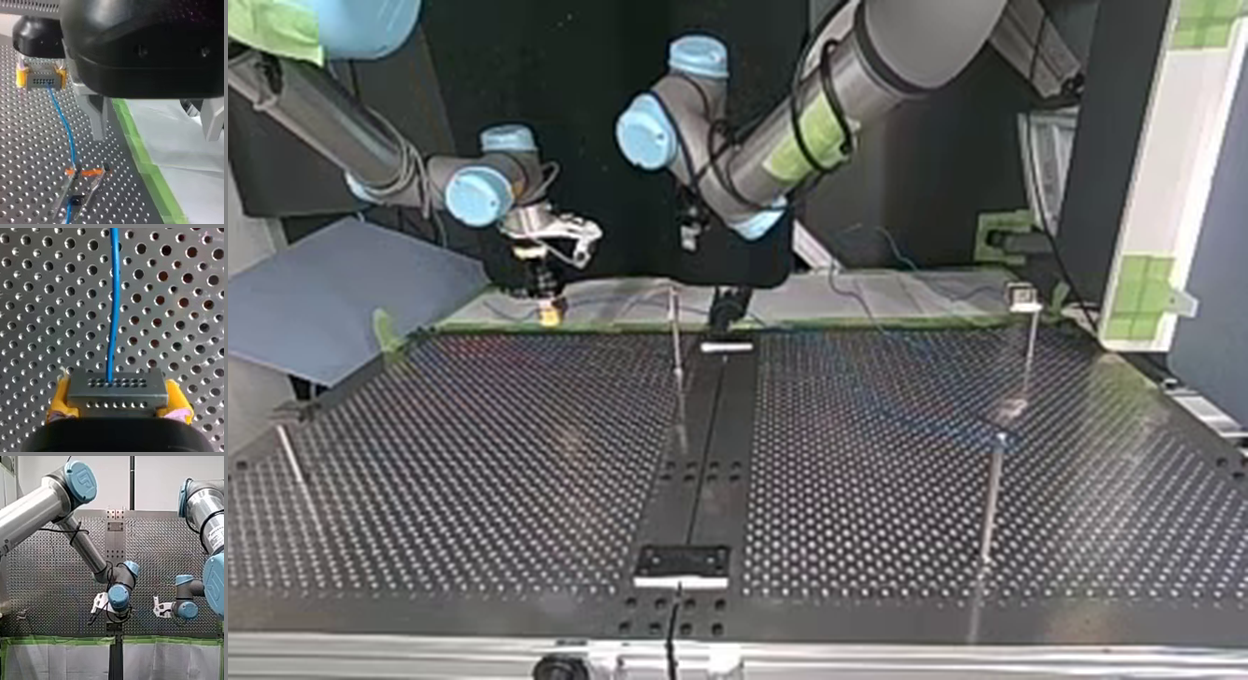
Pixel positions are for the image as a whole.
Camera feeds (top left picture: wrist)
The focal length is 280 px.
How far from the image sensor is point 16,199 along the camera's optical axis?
0.38 metres

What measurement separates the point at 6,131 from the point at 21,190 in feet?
0.41

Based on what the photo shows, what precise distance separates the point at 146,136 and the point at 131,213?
23.7 cm

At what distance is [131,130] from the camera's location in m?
0.63

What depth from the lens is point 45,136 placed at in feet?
1.65

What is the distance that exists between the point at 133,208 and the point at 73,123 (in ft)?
0.70

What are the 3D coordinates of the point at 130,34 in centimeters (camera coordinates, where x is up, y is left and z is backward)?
(2.1, -0.5, -7.6)

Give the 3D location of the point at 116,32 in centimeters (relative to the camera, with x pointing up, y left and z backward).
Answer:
(2.1, -0.1, -7.6)

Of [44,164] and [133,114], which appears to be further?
[133,114]

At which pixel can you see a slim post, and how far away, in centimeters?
(69, 184), 22.8 centimeters

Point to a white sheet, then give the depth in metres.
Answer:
(193, 172), 0.593 metres

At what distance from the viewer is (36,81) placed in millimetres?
390

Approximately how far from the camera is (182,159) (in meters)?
0.62

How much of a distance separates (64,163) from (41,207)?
0.302ft

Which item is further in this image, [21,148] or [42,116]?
[42,116]

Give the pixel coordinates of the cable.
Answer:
(68,130)

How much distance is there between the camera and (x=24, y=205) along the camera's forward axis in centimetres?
37.9

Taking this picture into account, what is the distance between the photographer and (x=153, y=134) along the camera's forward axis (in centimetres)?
66.1

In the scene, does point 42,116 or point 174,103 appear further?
point 174,103

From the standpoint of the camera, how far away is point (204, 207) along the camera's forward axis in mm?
506
